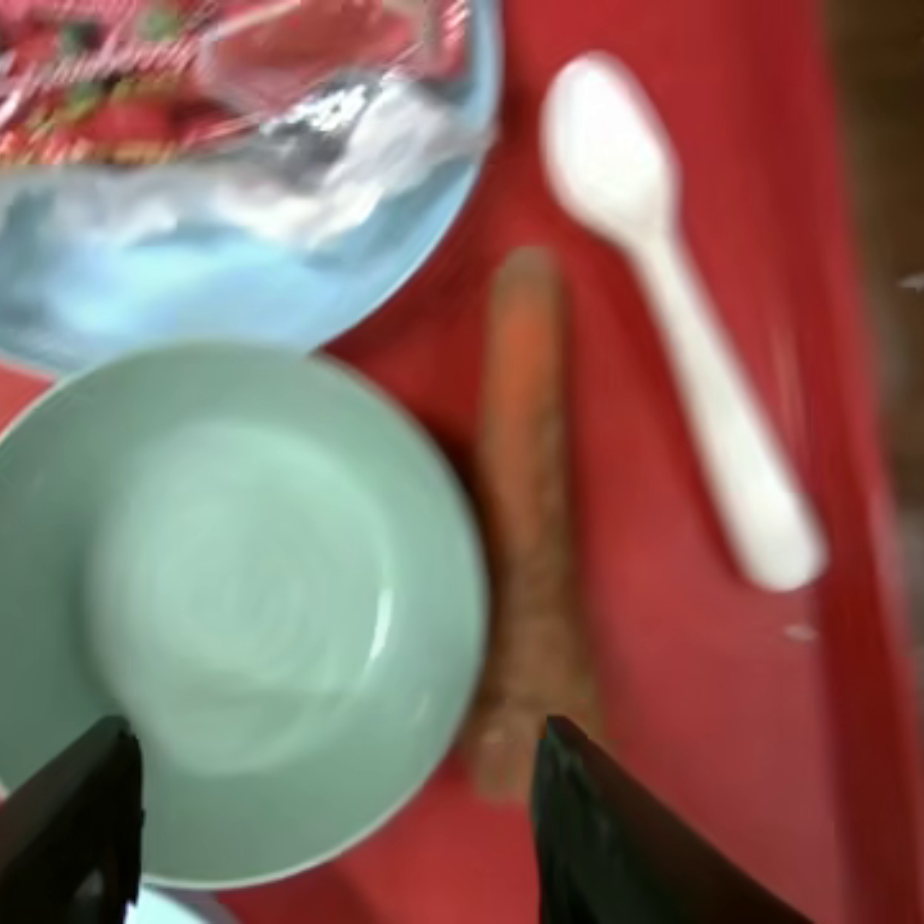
Question: To centre the blue plate near (88, 304) in the shot, which way should the camera pan, right or left? Format: JSON
Answer: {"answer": "left"}

Question: With the camera turning rightward, would whatever is at the centre of the current view leave the shot earlier or later than the blue plate near (88, 304)? Format: JSON
Answer: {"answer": "later"}

